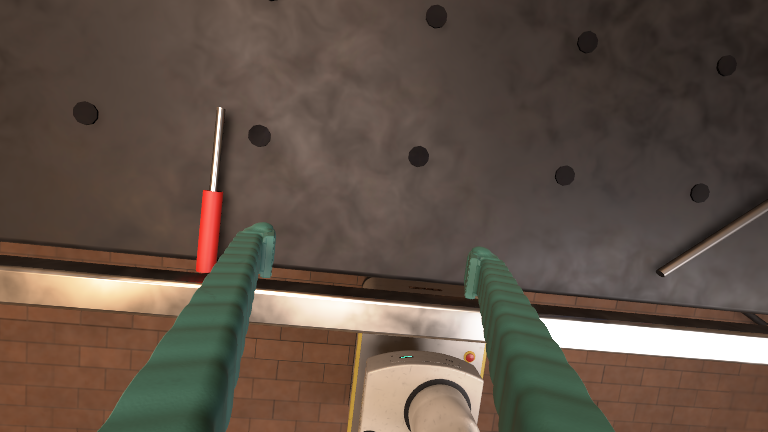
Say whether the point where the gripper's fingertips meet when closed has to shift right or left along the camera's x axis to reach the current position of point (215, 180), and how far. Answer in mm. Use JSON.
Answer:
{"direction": "left", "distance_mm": 254}

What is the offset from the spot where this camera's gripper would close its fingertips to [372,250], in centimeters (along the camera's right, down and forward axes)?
(-0.8, 1.8, 20.7)

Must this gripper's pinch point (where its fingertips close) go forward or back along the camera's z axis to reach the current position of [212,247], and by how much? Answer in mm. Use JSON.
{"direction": "forward", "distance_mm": 167}

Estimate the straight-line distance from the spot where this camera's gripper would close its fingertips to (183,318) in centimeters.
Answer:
20.5

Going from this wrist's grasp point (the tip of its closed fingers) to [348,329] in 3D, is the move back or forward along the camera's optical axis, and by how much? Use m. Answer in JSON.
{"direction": "forward", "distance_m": 0.161}

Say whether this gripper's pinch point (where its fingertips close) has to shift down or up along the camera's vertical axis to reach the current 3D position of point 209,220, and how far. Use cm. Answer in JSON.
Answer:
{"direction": "up", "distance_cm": 3.5}

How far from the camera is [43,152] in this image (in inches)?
17.99

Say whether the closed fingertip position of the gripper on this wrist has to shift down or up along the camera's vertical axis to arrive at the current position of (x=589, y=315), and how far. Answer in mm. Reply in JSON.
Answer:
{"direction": "down", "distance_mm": 129}

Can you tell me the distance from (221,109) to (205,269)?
9.93 inches

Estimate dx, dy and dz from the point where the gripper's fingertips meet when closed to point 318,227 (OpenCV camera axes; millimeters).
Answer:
(-99, -23, 197)

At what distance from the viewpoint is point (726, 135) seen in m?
0.53

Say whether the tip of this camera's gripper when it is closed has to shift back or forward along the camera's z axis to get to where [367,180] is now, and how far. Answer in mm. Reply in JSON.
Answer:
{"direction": "forward", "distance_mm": 196}

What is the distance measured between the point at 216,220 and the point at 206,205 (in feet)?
0.09

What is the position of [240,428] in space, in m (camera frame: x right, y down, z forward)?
(-0.691, 1.024, 1.407)

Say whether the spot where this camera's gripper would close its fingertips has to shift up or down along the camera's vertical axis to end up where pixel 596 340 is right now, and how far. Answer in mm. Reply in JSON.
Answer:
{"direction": "down", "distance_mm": 168}

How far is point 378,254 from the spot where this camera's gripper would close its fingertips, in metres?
0.21

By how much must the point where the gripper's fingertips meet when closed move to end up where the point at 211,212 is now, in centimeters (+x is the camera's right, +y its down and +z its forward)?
(-25.8, -4.8, 15.8)

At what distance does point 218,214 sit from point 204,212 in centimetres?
1.9

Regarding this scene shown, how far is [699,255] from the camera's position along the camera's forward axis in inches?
21.70

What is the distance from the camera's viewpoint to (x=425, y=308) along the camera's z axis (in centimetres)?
46.6
